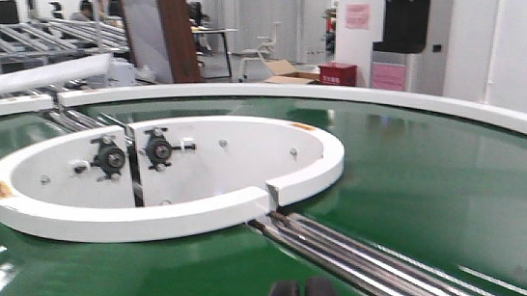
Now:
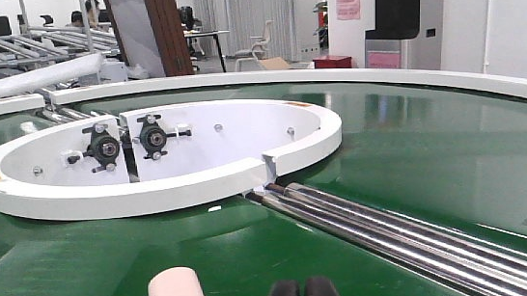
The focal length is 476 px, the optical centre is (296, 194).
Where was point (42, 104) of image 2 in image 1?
[50, 105]
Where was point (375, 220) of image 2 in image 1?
[371, 259]
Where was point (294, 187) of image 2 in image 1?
[295, 218]
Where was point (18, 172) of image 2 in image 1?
[27, 181]
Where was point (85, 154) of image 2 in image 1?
[92, 164]
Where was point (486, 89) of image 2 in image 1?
[487, 120]
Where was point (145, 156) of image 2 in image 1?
[149, 167]
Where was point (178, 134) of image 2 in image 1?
[183, 147]
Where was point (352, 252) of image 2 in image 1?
[347, 293]
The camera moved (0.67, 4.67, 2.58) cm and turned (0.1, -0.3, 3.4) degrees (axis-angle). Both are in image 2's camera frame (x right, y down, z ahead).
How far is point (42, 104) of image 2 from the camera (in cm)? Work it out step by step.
In image 1: (50, 105)
Lens distortion: small
With the camera's turn undone = (50, 105) rotated by (-0.1, 0.3, -3.4) degrees = (48, 121)
Parallax in y = 121 − 104 = 17 px
Pixels from centre = 121 − 194 = -73 px
Depth = (focal length × move down − pixels from centre × move ahead) / parallax = (476 × 4.67 − (-73) × 2.58) / 17 = (2222.92 − (-188.34)) / 17 = 2411.26 / 17 = 141.8 cm
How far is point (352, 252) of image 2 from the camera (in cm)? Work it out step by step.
In image 1: (347, 293)
Lens distortion: small
With the camera's turn undone = (347, 293) rotated by (-0.1, 0.3, -3.4) degrees = (355, 291)
Parallax in y = 291 − 252 = 39 px
Pixels from centre = 291 − 194 = 97 px
Depth = (focal length × move down − pixels from centre × move ahead) / parallax = (476 × 4.67 − 97 × 2.58) / 39 = (2222.92 − 250.26) / 39 = 1972.66 / 39 = 50.6 cm
